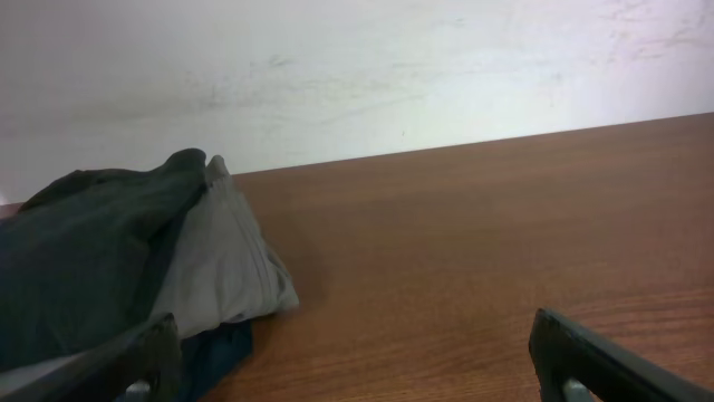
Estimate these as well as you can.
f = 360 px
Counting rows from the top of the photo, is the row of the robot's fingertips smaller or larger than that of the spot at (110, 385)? smaller
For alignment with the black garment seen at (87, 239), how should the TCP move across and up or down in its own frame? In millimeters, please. left 176 millimeters, down 53 millimeters
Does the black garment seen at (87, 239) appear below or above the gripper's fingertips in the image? above
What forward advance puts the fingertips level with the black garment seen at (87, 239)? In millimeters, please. 128 millimeters
